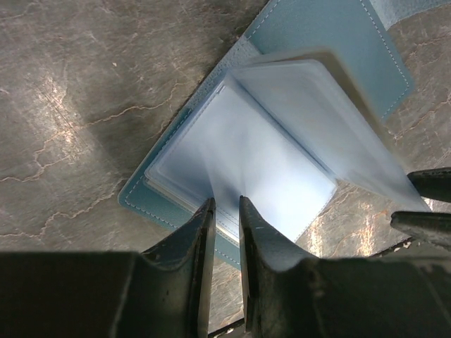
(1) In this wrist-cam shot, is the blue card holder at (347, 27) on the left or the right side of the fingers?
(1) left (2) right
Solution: (2)
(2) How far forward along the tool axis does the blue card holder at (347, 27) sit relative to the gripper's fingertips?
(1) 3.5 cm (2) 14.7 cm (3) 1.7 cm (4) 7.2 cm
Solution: (4)
